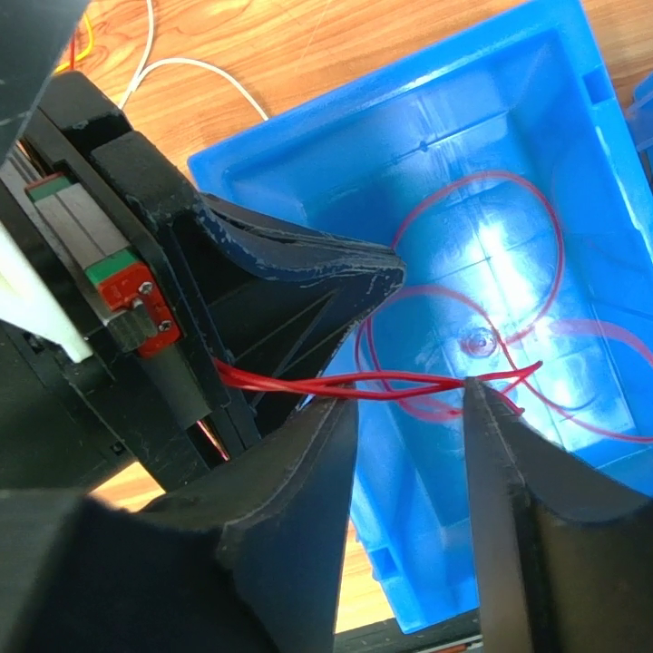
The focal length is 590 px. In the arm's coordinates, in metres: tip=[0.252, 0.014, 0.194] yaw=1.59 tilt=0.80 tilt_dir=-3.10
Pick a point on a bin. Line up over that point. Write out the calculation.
Bin: at (600, 177)
Where the gripper would land: (420, 327)
Gap right in the picture: about 0.071 m
Gap up in the picture: about 0.066 m
Picture right, in the arm's axes = (cos(yaw), sin(yaw)) = (cos(1.59), sin(1.59)) = (-0.019, 1.000)
Picture up, in the arm's axes = (-sin(yaw), cos(yaw)) = (-1.000, -0.019)
Move = gap right * picture right + gap up * picture up = 0.071 * (-0.019, 1.000) + 0.066 * (-1.000, -0.019) = (-0.067, 0.070) m
New position = tip + move = (0.252, 0.014) + (-0.067, 0.070) = (0.185, 0.084) m
Length of the move = sqrt((-0.067)^2 + 0.070^2) = 0.097 m
Lined up before moving (within 0.02 m)? 0.097 >= 0.02, so no
